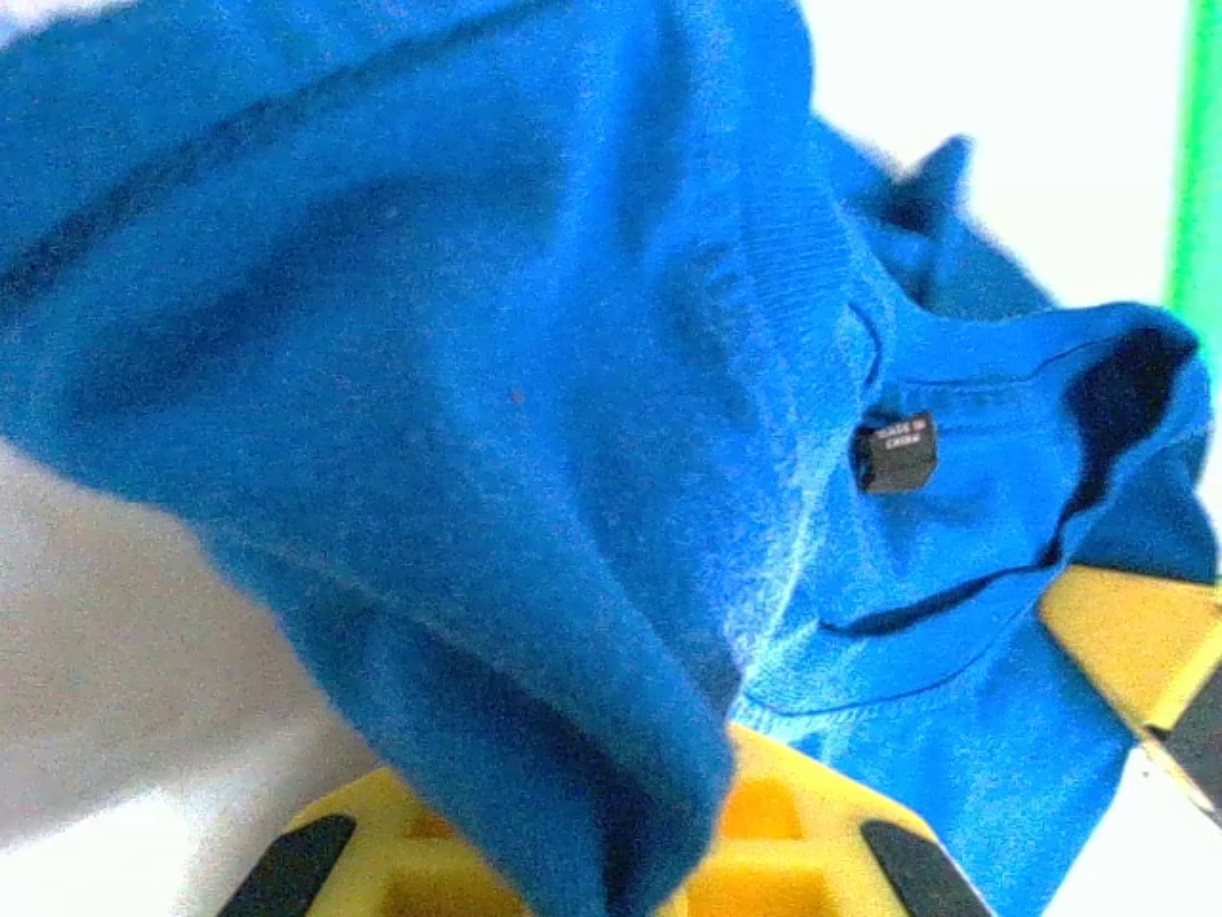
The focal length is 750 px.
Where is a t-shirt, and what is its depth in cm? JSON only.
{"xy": [478, 344], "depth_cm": 7.2}
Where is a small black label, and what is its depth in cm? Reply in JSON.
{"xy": [892, 453], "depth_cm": 13.4}
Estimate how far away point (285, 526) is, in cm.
6.5
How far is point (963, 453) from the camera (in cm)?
15.6
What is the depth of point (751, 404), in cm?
8.8
